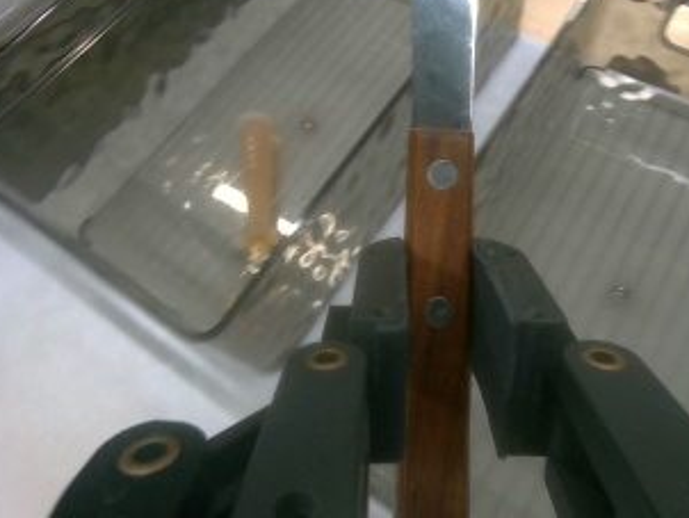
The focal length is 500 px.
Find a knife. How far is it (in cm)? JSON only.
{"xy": [439, 199], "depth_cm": 8.5}
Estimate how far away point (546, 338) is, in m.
0.07
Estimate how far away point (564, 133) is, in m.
0.28
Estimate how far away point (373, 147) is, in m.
0.21
